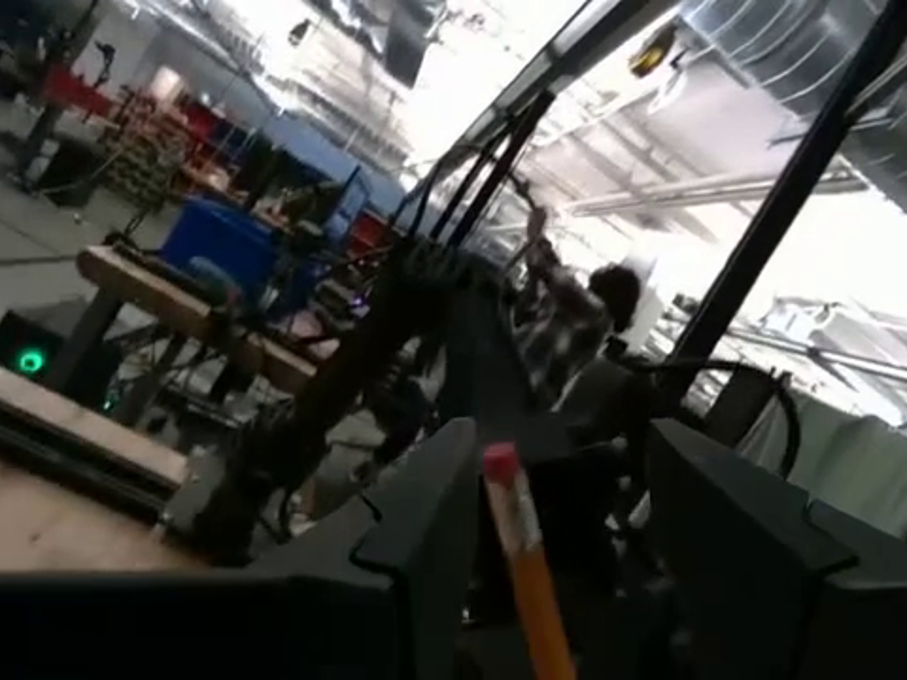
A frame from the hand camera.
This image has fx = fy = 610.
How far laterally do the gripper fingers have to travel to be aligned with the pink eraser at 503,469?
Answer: left by 13 millimeters
